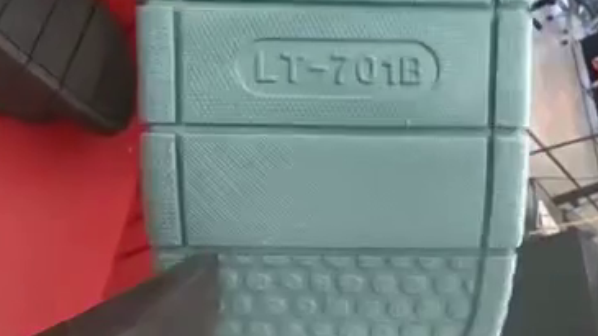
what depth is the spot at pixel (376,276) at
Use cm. About 11.1 cm
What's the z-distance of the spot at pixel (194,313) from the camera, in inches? About 3.7 in
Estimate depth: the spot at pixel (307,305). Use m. About 0.114 m
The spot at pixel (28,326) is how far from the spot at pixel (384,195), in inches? About 13.4 in
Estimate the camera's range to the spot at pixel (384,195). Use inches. About 4.3 in
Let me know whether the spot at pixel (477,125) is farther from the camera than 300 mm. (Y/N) N
